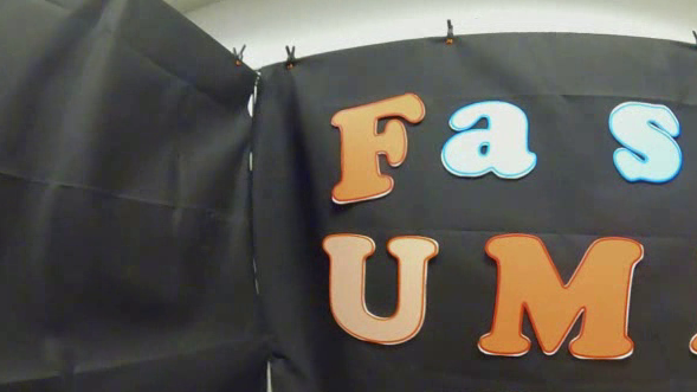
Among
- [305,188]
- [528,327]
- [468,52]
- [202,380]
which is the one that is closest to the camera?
[528,327]

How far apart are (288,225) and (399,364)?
54.6 cm

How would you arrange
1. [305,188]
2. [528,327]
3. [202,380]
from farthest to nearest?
1. [305,188]
2. [202,380]
3. [528,327]

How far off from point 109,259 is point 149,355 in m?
0.245

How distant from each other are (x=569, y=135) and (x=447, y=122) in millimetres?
306

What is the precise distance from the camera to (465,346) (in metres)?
0.751

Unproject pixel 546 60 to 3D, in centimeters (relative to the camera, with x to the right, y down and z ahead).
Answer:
(49.2, -42.0, 83.5)

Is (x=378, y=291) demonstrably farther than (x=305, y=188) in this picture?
No

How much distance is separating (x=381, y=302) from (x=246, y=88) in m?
0.927

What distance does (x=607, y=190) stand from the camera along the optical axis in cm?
68.6

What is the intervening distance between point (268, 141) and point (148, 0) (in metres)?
0.655

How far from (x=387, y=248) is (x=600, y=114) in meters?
0.649

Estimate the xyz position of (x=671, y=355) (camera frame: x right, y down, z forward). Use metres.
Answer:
(0.669, 0.364, 0.506)

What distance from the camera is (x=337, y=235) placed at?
101.3 cm

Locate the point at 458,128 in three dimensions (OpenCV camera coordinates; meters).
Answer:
(0.267, -0.196, 0.902)

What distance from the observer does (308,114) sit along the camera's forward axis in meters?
1.153

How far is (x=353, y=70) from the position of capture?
112.5cm

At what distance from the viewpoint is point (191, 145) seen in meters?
0.966

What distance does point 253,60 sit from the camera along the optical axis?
4.618 feet

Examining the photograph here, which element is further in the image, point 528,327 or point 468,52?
point 468,52

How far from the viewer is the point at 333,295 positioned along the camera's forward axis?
0.980 metres

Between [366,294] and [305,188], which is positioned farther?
[305,188]

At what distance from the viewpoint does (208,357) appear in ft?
2.737
